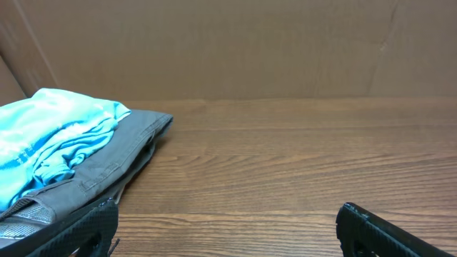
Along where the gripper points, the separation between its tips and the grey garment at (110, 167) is 16.7cm.
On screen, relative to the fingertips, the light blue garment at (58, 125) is higher.
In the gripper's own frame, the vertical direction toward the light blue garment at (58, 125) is down.
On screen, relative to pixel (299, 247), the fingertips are higher.
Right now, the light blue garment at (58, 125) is 31.5cm from the gripper tips.
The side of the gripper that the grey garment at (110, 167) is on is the left.
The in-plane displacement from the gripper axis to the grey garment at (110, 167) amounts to 14.9cm to the left and 9.8cm down.
